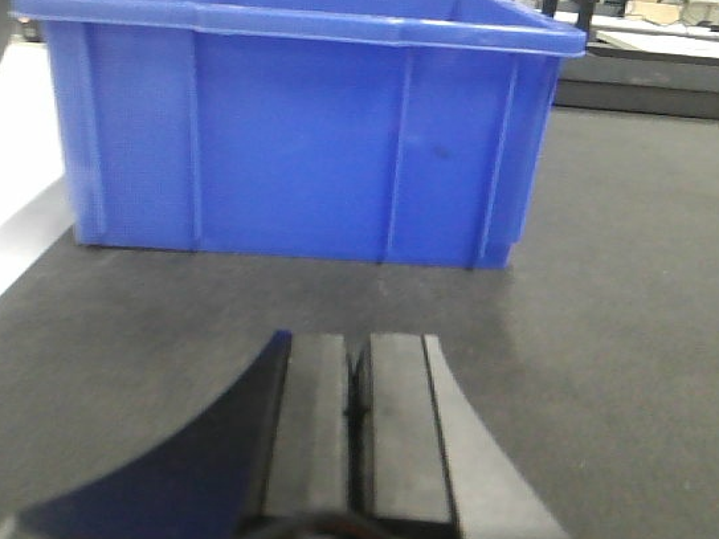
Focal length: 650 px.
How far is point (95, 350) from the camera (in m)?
0.359
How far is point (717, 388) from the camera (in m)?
0.369
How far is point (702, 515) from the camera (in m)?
0.283
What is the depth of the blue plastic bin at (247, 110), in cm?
42.4
